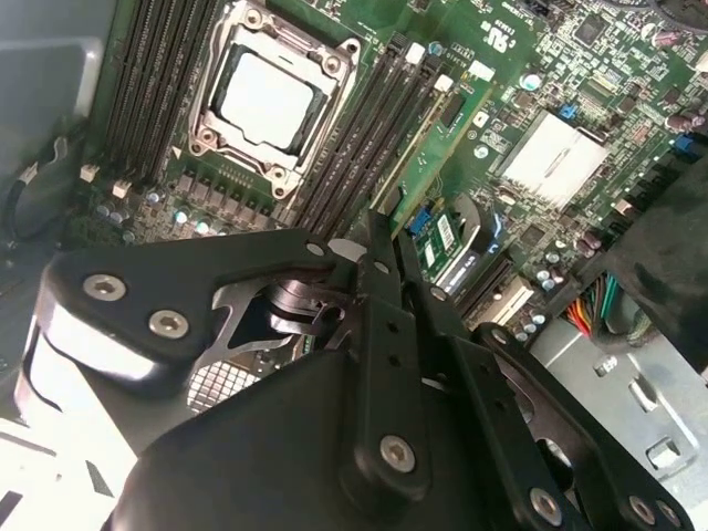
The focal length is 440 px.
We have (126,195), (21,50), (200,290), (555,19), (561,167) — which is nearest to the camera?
(200,290)

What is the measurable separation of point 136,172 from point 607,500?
282mm

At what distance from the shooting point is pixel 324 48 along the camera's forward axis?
229 mm

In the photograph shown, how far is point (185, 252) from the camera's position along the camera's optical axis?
9.2cm

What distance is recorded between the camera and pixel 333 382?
0.08m

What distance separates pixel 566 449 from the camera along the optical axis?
0.10 metres

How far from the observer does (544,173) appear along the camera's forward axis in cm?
24.9

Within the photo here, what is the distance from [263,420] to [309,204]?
0.706 ft

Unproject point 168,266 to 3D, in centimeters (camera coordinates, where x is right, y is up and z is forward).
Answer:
(-3.6, -0.1, 8.6)

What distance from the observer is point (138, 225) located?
294 millimetres

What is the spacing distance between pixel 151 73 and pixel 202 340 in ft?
0.73

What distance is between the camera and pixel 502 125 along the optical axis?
0.817ft

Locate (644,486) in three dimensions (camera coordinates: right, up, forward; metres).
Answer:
(0.059, -0.045, 0.088)

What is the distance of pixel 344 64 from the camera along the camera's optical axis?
23.3 centimetres

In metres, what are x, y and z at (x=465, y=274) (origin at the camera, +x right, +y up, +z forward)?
(0.056, -0.006, 0.219)

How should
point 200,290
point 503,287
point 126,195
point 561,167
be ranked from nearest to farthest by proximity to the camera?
point 200,290, point 561,167, point 126,195, point 503,287

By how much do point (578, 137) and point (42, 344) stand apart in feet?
0.85

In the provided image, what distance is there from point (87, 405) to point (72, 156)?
0.25m

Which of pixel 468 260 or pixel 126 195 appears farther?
pixel 126 195

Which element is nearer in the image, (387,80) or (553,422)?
(553,422)

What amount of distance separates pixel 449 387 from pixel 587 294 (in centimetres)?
21.7

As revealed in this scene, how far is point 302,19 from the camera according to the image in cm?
22.8

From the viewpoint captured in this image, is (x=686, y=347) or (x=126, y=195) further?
(x=126, y=195)
